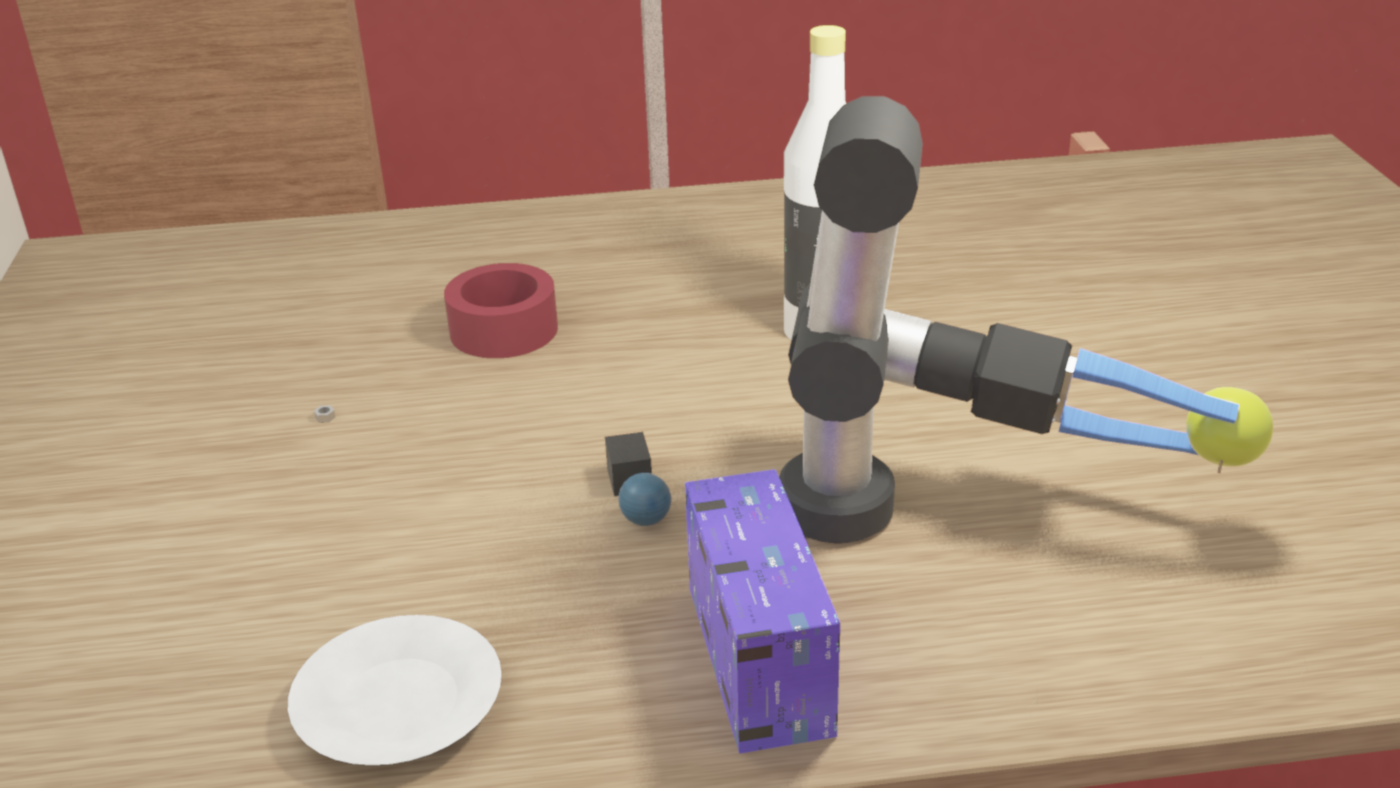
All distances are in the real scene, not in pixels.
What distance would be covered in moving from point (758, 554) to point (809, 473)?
7.14 inches

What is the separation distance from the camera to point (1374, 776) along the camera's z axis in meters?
1.90

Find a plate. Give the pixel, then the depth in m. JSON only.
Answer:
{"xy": [394, 689], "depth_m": 1.028}

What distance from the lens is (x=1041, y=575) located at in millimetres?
1117

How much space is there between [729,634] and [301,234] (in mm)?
918

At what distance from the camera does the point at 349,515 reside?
1207 millimetres

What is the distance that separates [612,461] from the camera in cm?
120.3

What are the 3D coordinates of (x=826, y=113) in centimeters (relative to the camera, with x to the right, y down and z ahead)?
(11.3, -25.0, 130.1)

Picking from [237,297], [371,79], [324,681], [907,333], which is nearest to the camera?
[324,681]

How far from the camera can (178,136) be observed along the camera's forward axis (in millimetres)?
2950

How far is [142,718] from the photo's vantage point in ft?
3.34

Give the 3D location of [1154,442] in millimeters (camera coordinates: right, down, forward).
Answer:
(353, 38, 1134)

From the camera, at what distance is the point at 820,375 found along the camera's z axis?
1.08m

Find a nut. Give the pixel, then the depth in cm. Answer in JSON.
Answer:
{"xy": [324, 414], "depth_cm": 132.2}

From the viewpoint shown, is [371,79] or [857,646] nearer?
[857,646]

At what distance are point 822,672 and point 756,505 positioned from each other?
0.14 m

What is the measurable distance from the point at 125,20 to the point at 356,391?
70.66 inches

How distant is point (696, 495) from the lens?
3.428 feet

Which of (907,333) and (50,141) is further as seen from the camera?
(50,141)
